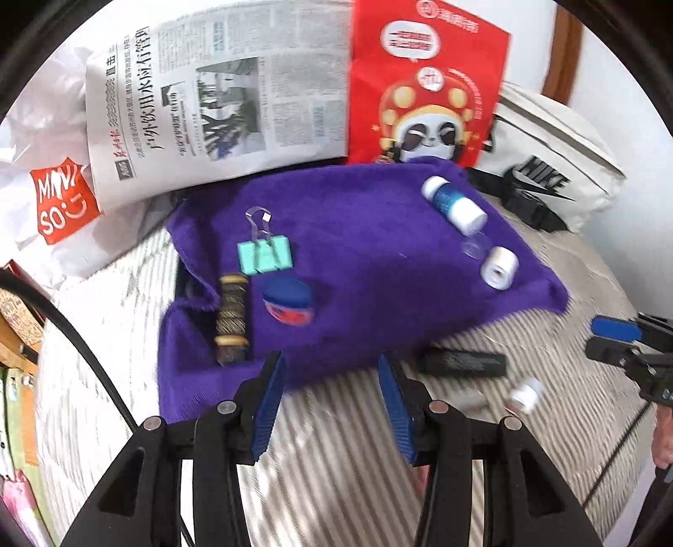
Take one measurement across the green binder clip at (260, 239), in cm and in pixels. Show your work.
Physical size ≈ 4.0 cm
Opposite edges: (238, 243), (284, 235)
Apparent size = sqrt((284 - 238)^2 + (243 - 235)^2) = 47 px
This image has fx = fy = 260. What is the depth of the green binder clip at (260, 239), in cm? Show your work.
Distance from the camera = focal length * physical size / apparent size = 260 * 4.0 / 47 = 22.1 cm
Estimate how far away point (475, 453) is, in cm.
6.1
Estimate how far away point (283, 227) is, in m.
0.251
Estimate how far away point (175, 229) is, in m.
0.207
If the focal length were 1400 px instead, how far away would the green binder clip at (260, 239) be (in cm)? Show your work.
Distance from the camera = focal length * physical size / apparent size = 1400 * 4.0 / 47 = 119.1 cm
